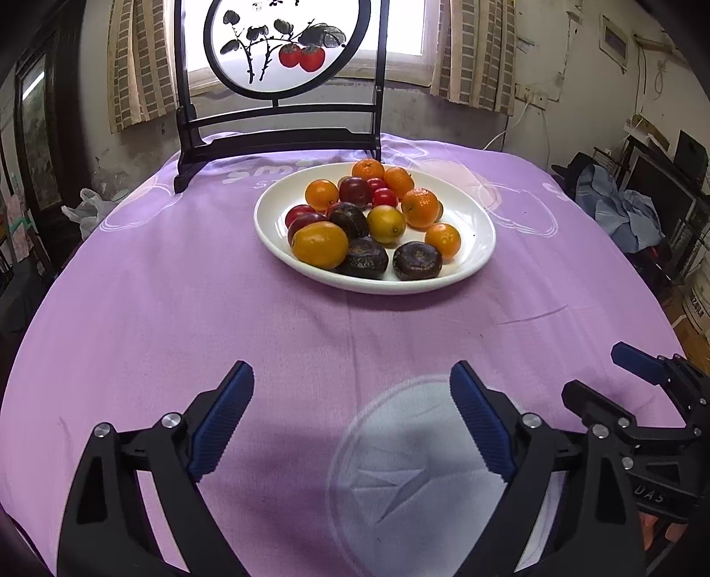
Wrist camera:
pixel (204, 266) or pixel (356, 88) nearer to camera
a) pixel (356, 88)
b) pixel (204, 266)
b
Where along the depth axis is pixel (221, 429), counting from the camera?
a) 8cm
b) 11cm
a
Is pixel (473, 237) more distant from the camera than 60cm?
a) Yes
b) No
b
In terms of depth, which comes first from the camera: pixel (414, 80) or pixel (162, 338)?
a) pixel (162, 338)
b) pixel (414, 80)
a
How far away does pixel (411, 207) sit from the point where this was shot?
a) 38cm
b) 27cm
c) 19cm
b
